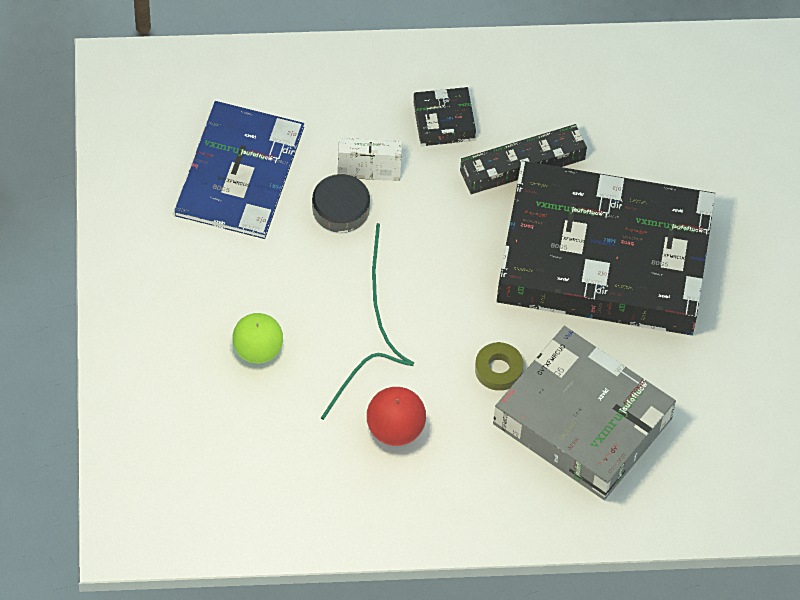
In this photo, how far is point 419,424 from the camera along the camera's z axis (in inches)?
176.23

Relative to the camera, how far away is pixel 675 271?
181.62 inches

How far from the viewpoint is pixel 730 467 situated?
177.98 inches

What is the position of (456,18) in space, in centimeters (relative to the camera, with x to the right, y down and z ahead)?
(10.4, -51.6, 586.2)

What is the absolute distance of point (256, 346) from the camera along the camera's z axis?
14.859ft

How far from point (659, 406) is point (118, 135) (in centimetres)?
91.8

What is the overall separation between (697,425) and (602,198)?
1.215 ft

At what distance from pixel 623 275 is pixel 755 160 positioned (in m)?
0.323

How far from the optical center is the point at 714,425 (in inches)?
179.28

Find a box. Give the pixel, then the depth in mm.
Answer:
[584,412], 4492 mm

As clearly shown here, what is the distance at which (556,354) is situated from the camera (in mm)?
4537

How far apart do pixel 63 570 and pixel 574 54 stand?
123.2 centimetres

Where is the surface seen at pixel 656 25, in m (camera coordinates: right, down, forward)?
(0.393, -0.420, 4.898)

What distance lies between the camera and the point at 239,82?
482.2cm

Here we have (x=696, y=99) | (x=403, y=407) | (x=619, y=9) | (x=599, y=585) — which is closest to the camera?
(x=403, y=407)

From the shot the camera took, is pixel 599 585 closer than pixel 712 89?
No

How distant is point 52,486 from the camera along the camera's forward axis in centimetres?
535.7

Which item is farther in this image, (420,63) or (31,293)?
(31,293)
